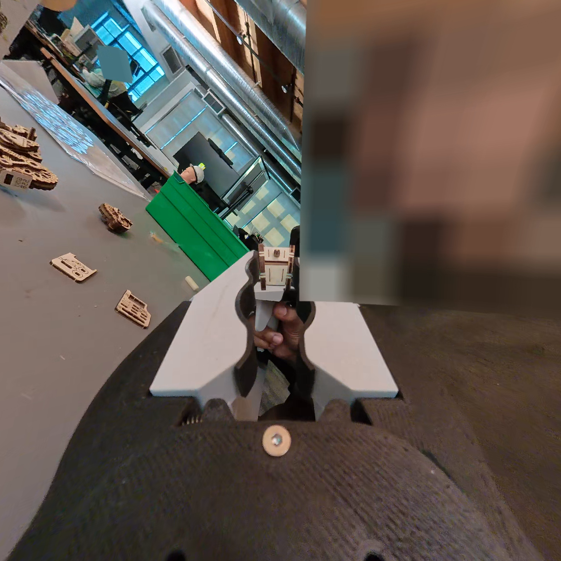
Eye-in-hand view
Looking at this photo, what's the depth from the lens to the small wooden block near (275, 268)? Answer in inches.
5.5 inches
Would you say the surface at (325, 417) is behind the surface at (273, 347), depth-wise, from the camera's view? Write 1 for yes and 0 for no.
0
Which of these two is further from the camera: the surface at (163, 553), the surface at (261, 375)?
the surface at (261, 375)
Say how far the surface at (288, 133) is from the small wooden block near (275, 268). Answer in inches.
208.7 inches
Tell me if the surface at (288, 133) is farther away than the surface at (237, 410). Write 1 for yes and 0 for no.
1
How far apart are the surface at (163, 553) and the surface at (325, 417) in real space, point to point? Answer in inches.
1.5 inches
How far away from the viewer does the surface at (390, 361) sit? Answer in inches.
2.8 inches
